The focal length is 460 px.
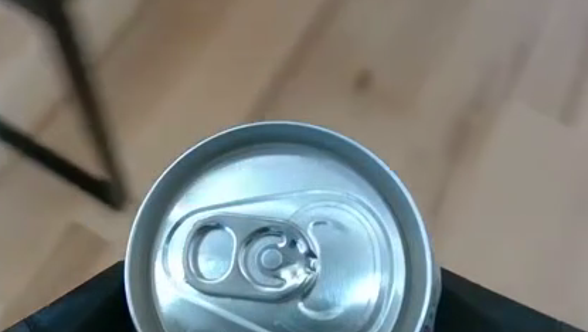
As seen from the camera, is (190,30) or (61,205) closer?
(61,205)

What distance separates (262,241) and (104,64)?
0.221 metres

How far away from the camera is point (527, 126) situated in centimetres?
30.2

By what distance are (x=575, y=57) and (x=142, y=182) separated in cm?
29.2

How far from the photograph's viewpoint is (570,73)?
0.326m

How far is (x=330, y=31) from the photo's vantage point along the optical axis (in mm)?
303

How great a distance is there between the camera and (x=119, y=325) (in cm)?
8.3

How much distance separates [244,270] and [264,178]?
1.9cm

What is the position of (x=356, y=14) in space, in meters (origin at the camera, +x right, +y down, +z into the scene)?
(0.039, -0.097, 0.312)

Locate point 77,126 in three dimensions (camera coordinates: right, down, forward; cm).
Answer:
(-12.0, -2.2, 24.3)

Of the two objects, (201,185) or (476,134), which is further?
(476,134)

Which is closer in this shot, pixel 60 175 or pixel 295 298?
pixel 295 298

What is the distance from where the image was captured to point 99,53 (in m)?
0.264

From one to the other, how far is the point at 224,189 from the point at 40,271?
172 mm

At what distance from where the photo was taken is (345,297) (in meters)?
0.079

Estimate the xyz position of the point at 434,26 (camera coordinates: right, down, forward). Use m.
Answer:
(0.090, -0.090, 0.321)

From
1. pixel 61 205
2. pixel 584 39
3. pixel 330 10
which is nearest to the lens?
pixel 61 205

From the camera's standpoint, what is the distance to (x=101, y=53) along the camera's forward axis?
265 mm

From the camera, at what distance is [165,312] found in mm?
77

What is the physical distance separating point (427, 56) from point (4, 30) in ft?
0.851

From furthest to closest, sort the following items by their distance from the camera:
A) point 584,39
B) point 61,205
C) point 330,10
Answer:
point 584,39, point 330,10, point 61,205

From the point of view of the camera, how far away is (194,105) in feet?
0.863

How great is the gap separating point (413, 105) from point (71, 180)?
0.203 meters
